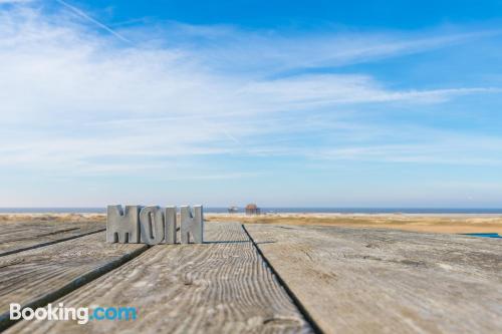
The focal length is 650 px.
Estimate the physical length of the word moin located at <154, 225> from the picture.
Estimated 140 mm.
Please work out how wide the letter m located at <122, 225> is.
Roughly 47 mm.
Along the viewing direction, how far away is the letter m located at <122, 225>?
It's about 946 mm away.
